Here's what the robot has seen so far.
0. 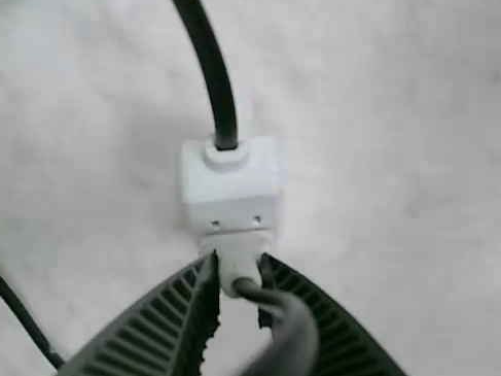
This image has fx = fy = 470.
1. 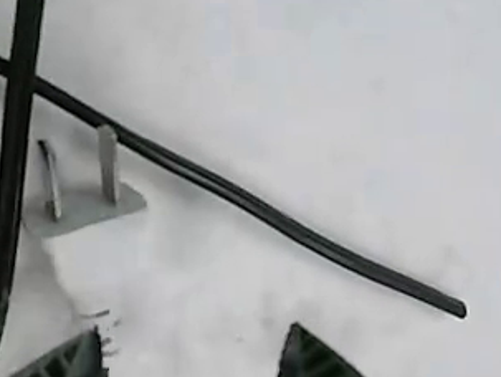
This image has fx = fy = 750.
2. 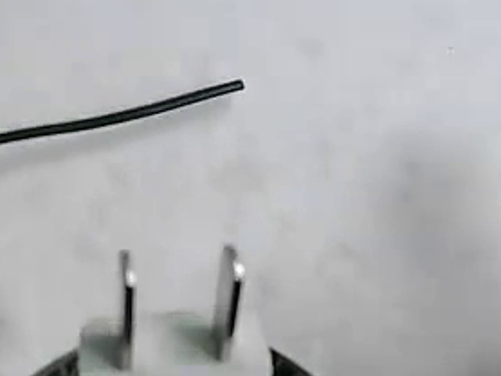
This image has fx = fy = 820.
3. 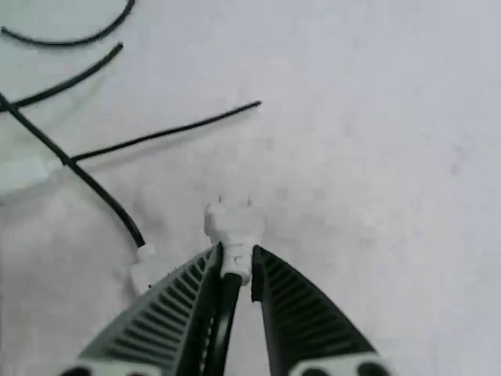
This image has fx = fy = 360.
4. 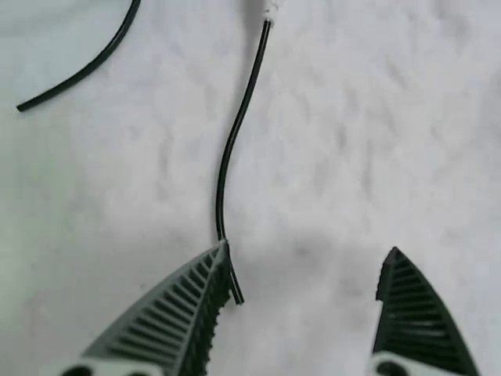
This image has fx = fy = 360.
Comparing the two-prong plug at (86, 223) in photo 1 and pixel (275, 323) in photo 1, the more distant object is pixel (275, 323) in photo 1.
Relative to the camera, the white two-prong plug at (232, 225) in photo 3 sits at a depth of 13 cm.
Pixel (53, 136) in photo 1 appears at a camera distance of 17 cm.
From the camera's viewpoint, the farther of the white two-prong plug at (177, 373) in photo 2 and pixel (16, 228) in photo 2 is pixel (16, 228) in photo 2.
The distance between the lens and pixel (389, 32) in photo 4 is 16 cm.
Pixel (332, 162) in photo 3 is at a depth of 24 cm.
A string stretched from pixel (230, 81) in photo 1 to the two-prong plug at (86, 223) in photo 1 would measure 6 cm.
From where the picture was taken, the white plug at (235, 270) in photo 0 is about 12 cm away.
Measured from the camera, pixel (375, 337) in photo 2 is 27 cm away.
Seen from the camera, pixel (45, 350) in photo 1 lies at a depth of 17 cm.
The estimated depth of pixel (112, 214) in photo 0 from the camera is 17 cm.
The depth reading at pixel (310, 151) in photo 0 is 16 cm.
